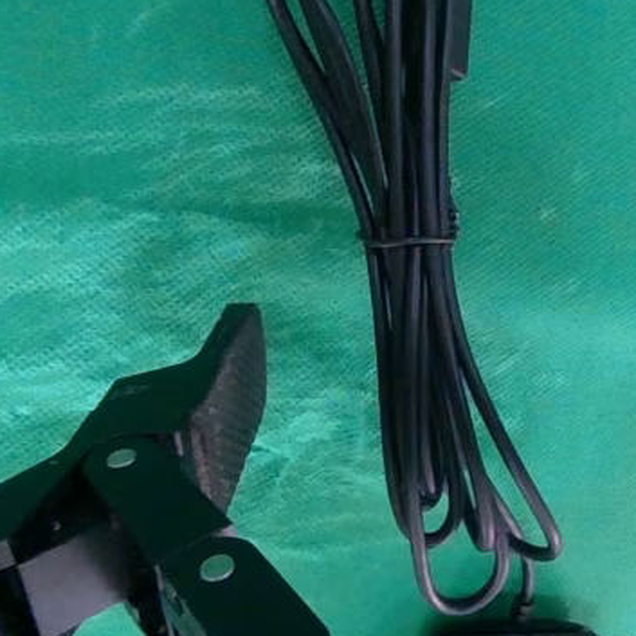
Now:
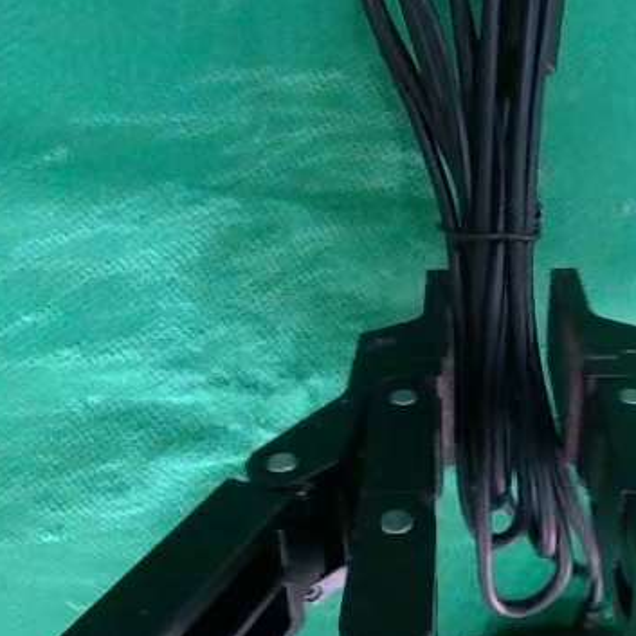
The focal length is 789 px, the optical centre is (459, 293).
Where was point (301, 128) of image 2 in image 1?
[218, 143]
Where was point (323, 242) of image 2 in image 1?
[245, 253]
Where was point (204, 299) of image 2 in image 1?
[128, 311]
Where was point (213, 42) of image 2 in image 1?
[126, 61]
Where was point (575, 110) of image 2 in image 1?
[490, 120]
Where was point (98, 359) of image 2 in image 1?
[25, 371]
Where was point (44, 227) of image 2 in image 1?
out of view
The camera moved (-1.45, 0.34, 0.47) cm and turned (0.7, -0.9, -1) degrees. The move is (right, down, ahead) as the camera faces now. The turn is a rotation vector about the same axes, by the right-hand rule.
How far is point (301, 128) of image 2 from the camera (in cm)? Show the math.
Match in image 1: (218, 143)
Lens distortion: small
With the camera's turn undone = (218, 143) rotated by (-0.7, 0.9, 1) degrees = (235, 150)
Parallax in x = 235 - 301 = -66 px
Pixels from centre = 235 - 459 = -224 px
Depth = (focal length * move right - pixels from centre * move ahead) / parallax = (789 * (-1.45) - (-224) * 0.47) / (-66) = (-1144.05 - (-105.28)) / (-66) = -1038.77 / (-66) = 15.7 cm
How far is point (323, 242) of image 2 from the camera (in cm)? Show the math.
Match in image 1: (245, 253)
Lens distortion: small
With the camera's turn undone = (245, 253) rotated by (-0.7, 0.9, 1) degrees = (259, 259)
Parallax in x = 259 - 323 = -64 px
Pixels from centre = 259 - 459 = -200 px
Depth = (focal length * move right - pixels from centre * move ahead) / parallax = (789 * (-1.45) - (-200) * 0.47) / (-64) = (-1144.05 - (-94)) / (-64) = -1050.05 / (-64) = 16.4 cm
